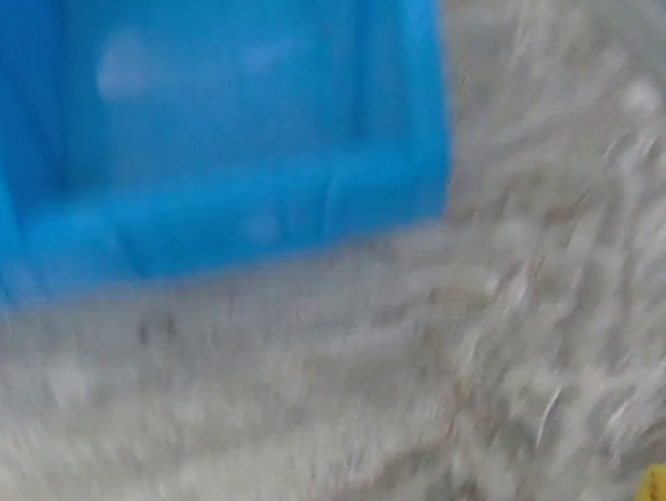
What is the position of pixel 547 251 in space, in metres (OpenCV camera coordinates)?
(0.080, 0.000, 0.294)

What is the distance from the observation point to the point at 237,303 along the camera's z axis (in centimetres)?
28.1

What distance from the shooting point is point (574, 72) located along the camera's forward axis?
35.5cm

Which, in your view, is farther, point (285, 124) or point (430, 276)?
point (285, 124)

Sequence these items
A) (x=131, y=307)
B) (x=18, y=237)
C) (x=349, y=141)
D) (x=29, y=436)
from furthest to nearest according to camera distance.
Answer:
1. (x=349, y=141)
2. (x=131, y=307)
3. (x=29, y=436)
4. (x=18, y=237)

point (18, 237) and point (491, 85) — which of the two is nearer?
point (18, 237)

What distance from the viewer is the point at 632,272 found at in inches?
11.36

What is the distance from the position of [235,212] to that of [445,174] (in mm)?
70

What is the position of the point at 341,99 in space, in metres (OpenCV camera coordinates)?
(0.003, -0.065, 0.325)

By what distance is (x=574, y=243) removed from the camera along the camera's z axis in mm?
297

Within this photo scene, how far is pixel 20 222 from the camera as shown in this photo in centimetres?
23.0

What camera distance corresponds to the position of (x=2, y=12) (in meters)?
0.266

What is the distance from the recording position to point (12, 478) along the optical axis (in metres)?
0.242

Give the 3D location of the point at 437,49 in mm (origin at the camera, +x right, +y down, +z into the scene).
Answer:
(32, -62, 234)

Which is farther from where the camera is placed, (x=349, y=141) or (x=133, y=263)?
(x=349, y=141)

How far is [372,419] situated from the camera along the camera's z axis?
10.02 inches

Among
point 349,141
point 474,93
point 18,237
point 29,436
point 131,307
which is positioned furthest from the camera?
point 474,93

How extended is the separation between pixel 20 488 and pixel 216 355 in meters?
0.079

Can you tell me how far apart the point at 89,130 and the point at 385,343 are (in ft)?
0.548

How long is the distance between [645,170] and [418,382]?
0.449 ft

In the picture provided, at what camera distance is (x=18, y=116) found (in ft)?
0.841

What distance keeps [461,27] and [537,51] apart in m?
0.039

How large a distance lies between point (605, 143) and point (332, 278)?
134 millimetres
